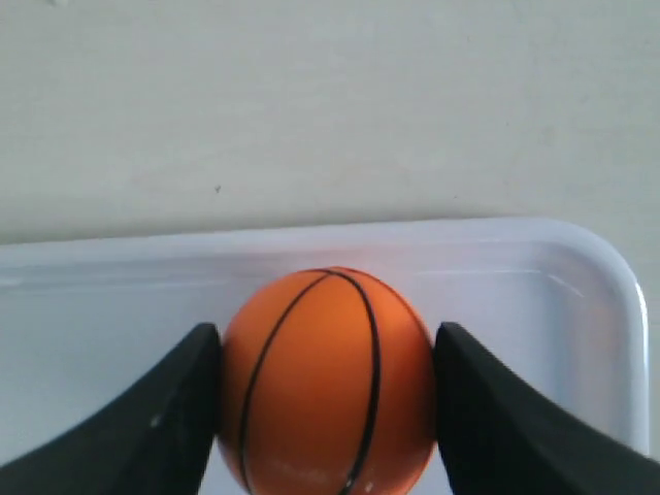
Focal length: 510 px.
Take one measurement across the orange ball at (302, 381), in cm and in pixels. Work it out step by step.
Physical size ≈ 4.5 cm
Opposite edges: (223, 381), (433, 381)
Size in the image = 433 − 223 = 210 px
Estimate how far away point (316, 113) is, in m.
0.158
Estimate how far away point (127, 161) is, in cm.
16.5
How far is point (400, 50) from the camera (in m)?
0.155
